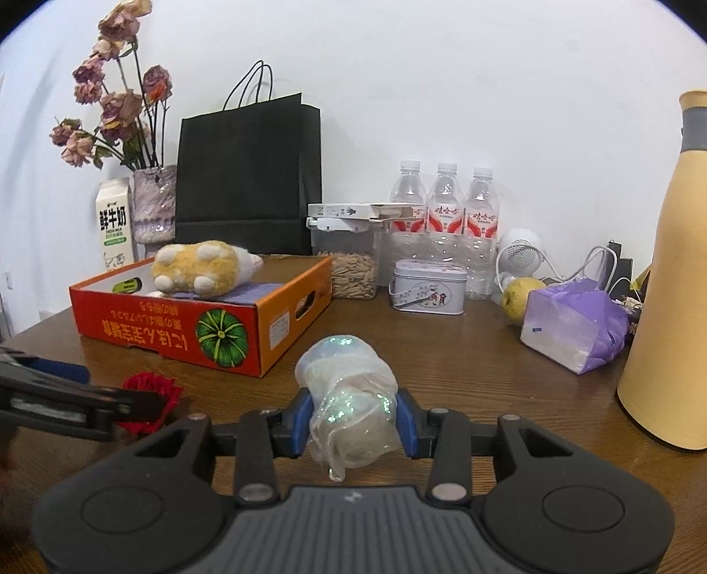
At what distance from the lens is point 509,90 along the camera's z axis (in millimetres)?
432

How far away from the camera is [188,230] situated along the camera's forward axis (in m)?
0.516

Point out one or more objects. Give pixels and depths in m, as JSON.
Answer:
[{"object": "pear", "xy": [517, 296], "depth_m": 0.394}, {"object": "seed jar", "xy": [354, 270], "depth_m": 0.495}, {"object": "black paper bag", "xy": [250, 177], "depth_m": 0.466}, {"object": "milk carton", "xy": [114, 221], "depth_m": 0.492}, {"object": "tin", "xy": [429, 287], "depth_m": 0.451}]

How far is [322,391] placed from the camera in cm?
12.5

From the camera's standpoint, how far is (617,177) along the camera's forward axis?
43.6 cm

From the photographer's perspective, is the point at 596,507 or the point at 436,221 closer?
the point at 596,507

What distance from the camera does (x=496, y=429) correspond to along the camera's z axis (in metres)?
0.091

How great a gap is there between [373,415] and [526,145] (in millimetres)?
570

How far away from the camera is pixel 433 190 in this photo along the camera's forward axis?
0.519 meters

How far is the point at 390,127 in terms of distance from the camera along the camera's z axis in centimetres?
50.3

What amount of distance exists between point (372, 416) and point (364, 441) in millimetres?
11

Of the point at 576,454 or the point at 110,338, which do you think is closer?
the point at 576,454

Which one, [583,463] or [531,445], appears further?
[531,445]

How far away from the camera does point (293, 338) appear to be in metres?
0.353

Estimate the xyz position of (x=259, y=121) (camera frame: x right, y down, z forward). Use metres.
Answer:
(-0.149, -0.309, 0.431)

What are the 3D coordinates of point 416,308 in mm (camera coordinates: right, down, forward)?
(87, -15, 464)

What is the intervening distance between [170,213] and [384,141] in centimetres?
41.2

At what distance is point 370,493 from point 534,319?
1.160 ft
